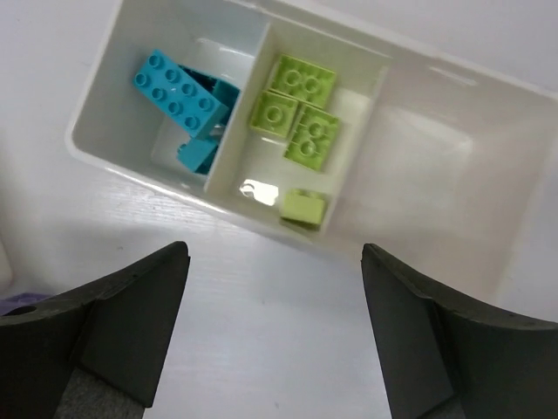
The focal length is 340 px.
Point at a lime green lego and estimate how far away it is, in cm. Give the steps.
Pixel: (315, 133)
Edge pixels: (302, 165), (322, 111)
Apparent size = √((322 - 302)² + (165 - 111)²) = 58 px
Real size ≈ 4.6 cm
Distance from the camera = focal length · real size / apparent size = 340 · 4.6 / 58 = 27.0 cm
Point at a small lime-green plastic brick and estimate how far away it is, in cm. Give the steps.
Pixel: (299, 78)
Edge pixels: (275, 71), (331, 91)
Apparent size = √((331 - 275)² + (91 - 71)²) = 59 px
Real size ≈ 4.7 cm
Distance from the camera = focal length · real size / apparent size = 340 · 4.7 / 59 = 27.1 cm
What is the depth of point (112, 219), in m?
0.31
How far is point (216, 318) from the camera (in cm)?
30.4
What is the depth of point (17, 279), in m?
0.31
